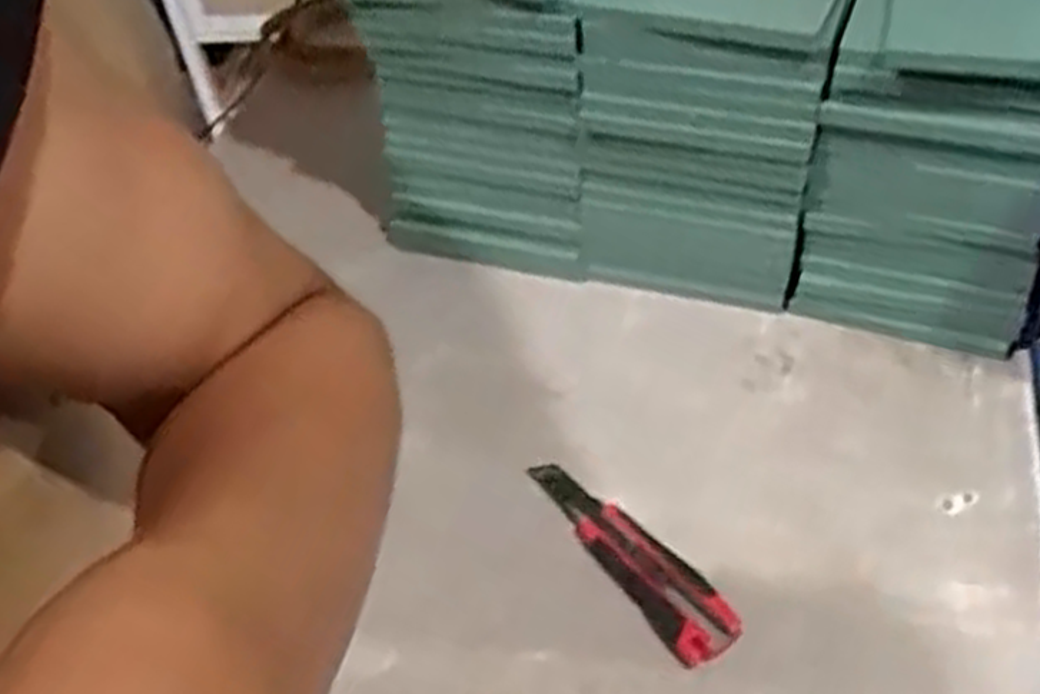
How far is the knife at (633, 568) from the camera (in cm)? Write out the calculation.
Edge pixels: (554, 464), (716, 658)
Physical size across the line of sight ≈ 15.2 cm
Size in pixels = √((716 − 554)² + (658 − 464)²) = 253 px
Focal length ≈ 1130 px
Depth = focal length × physical size / size in pixels = 1130 × 15.2 / 253 = 67.9 cm
